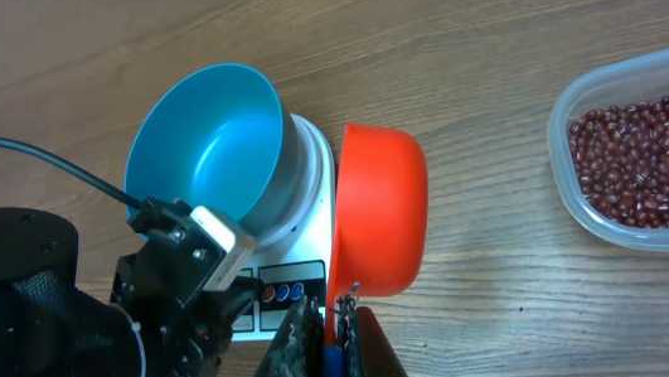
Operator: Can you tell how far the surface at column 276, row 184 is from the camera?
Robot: 31.1 cm.
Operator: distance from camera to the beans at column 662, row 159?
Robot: 24.7 cm.
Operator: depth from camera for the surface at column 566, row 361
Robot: 27.4 cm.
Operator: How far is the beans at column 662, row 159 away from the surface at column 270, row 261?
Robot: 30.2 cm.
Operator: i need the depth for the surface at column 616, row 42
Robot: 32.5 cm.
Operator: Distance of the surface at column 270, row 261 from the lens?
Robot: 37.3 cm.
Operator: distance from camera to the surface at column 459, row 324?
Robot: 31.0 cm.
